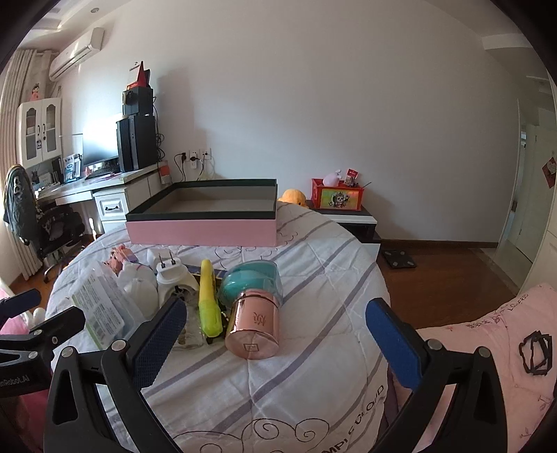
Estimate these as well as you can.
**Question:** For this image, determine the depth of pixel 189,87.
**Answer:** ~1.188 metres

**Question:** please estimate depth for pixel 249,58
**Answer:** ~1.105 metres

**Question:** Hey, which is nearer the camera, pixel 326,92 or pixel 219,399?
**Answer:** pixel 219,399

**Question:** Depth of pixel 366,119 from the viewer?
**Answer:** ~1.292 metres

